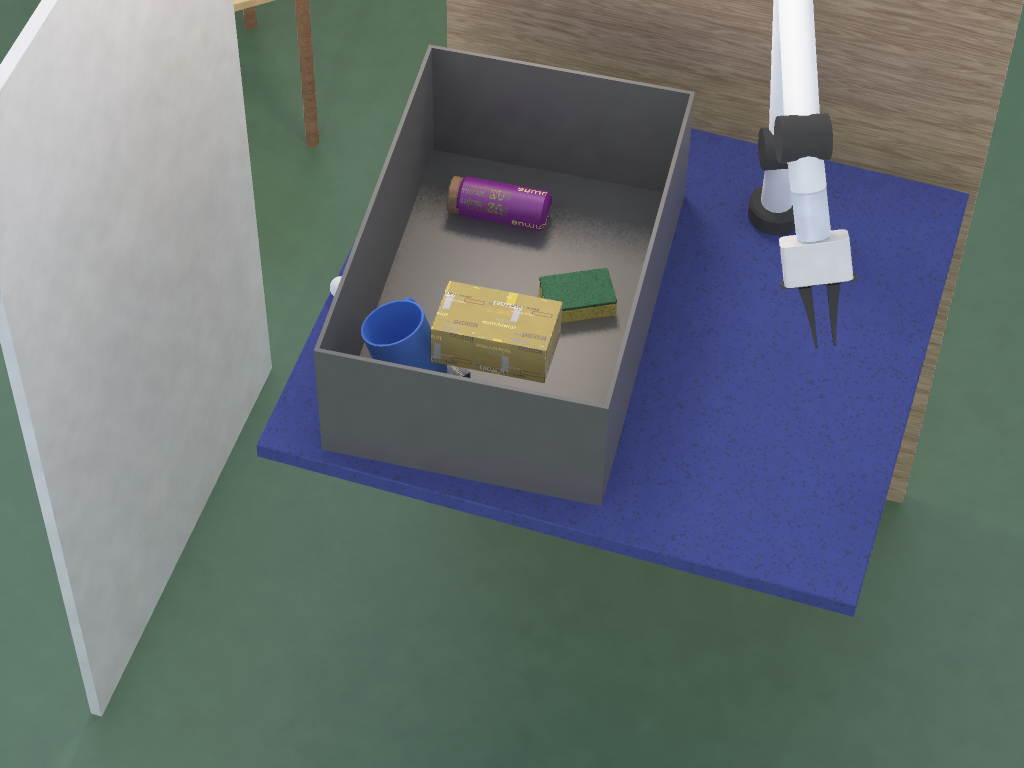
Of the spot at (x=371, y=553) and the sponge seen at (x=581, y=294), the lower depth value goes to the sponge seen at (x=581, y=294).
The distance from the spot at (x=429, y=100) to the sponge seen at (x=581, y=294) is 0.39 meters.
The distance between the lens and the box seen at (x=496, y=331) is 3.25 meters.
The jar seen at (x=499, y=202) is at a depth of 3.60 meters.
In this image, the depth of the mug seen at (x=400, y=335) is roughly 3.35 meters.
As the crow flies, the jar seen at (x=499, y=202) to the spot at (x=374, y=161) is 1.42 meters.
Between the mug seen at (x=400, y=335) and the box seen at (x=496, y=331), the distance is 0.17 meters.
